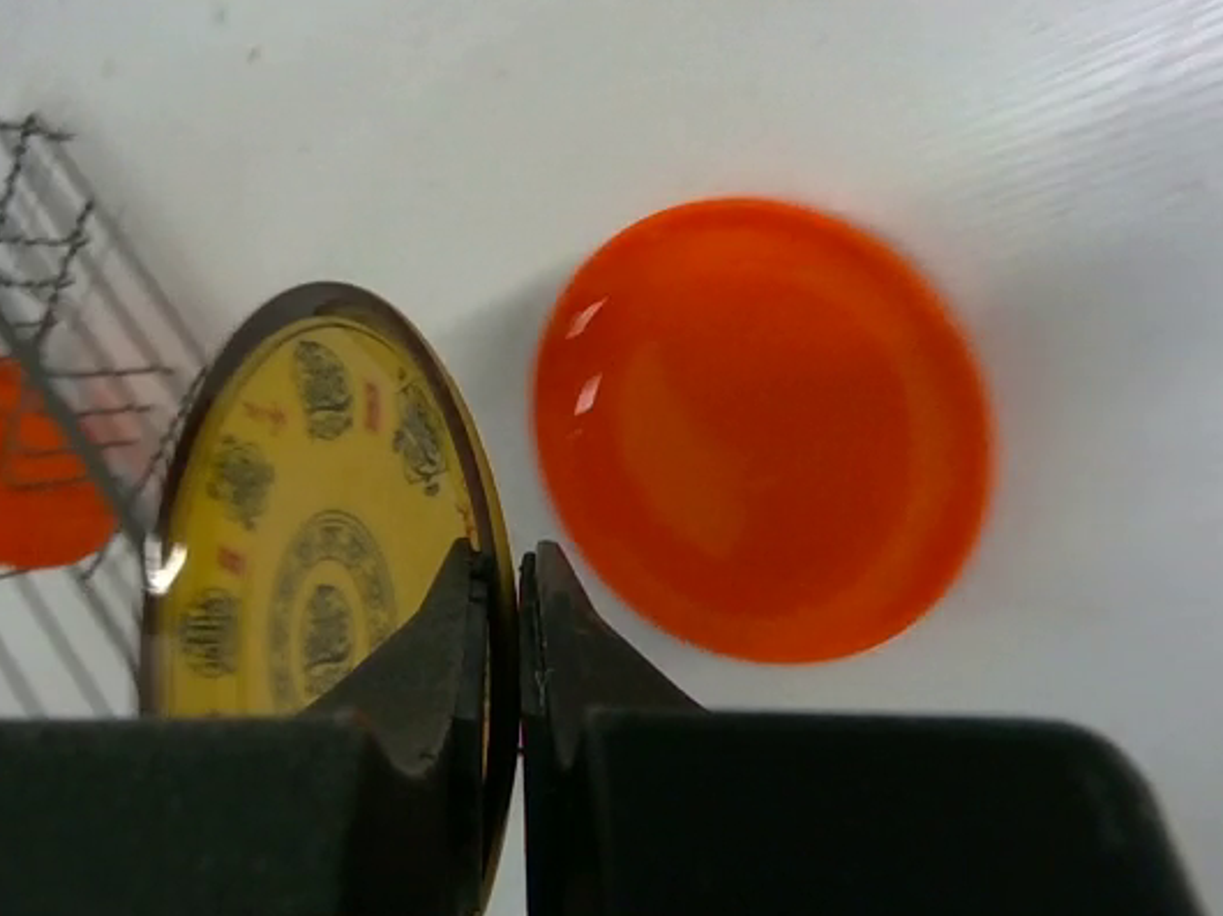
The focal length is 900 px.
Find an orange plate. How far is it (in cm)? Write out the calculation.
Pixel: (764, 434)
Edge pixels: (762, 201), (762, 658)
Apparent span = 658 - 201 = 457 px
True span ≈ 14.6 cm
Depth = focal length * true span / apparent span = 900 * 14.6 / 457 = 28.8 cm
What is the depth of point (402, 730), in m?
0.07
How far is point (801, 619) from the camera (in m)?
0.29
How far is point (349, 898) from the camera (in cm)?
3.8
